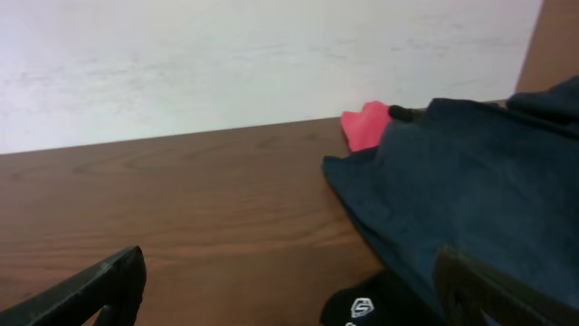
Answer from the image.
How much distance separates the camera from the cloth near <365, 125> (cm)? Round it. Tell me briefly. 49 cm.
For the next grasp on the cloth near <365, 125>, shift left or shift right? Answer in a sentence. It's right for the cloth near <365, 125>.
